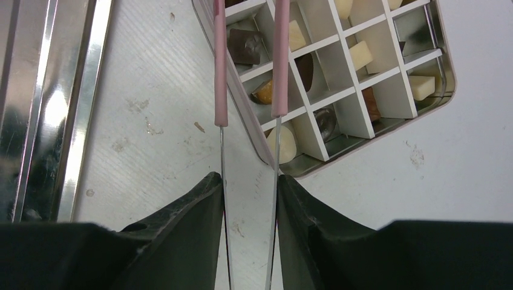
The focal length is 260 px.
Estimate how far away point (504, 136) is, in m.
0.331
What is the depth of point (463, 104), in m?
0.309
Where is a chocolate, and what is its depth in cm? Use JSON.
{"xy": [244, 39], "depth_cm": 21.1}
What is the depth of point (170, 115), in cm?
23.4
